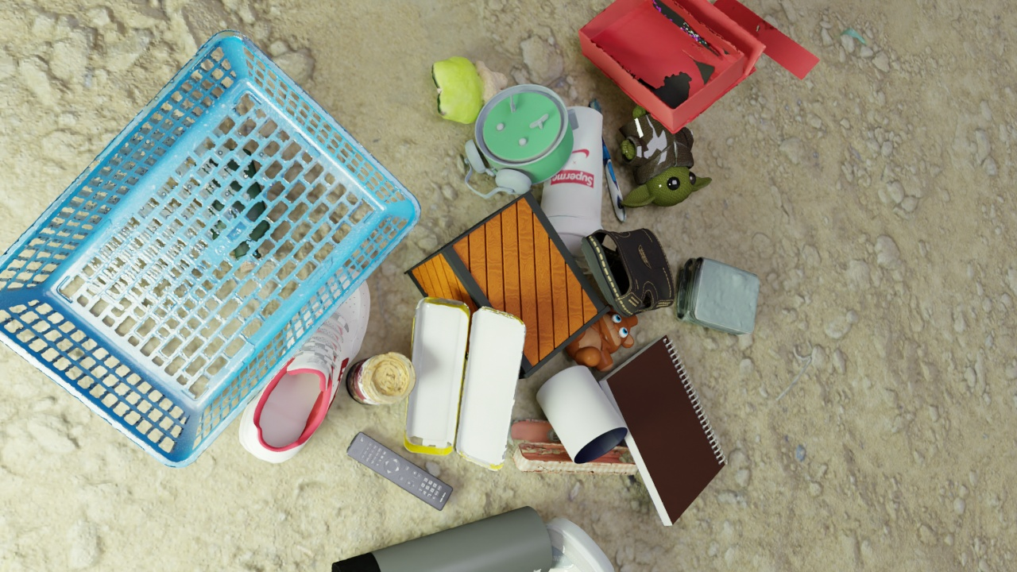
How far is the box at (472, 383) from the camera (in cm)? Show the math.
Edge pixels: (465, 303), (439, 454)
Physical size: about 17.5 cm
Apparent size = sqrt((465 - 439)^2 + (454 - 303)^2) = 153 px
Focal length: about 730 px
Distance = focal length * physical size / apparent size = 730 * 17.5 / 153 = 83.5 cm
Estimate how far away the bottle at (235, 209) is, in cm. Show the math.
Edge pixels: (232, 159), (237, 260)
Physical size: about 11.3 cm
Apparent size = sqrt((237 - 232)^2 + (260 - 159)^2) = 101 px
Distance = focal length * physical size / apparent size = 730 * 11.3 / 101 = 81.7 cm
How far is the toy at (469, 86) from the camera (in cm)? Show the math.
Edge pixels: (432, 80), (507, 80)
Physical size: about 10.0 cm
Apparent size = 507 - 432 = 75 px
Distance = focal length * physical size / apparent size = 730 * 10.0 / 75 = 97.3 cm
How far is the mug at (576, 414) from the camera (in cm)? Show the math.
Edge pixels: (558, 372), (606, 453)
Physical size: about 12.2 cm
Apparent size = sqrt((606 - 558)^2 + (453 - 372)^2) = 94 px
Distance = focal length * physical size / apparent size = 730 * 12.2 / 94 = 94.7 cm
